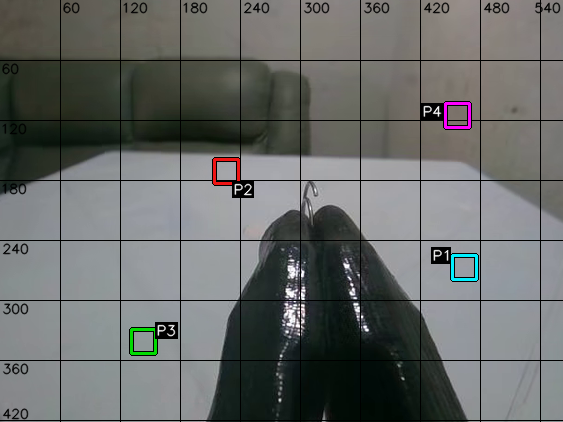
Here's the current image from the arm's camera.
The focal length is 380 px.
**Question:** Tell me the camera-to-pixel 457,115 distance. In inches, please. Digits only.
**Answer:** 37.3

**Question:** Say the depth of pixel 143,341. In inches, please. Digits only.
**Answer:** 9.4

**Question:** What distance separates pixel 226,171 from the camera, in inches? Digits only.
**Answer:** 31.9

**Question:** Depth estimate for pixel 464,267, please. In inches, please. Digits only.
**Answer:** 13.5

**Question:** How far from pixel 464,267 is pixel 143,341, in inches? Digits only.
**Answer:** 10.8

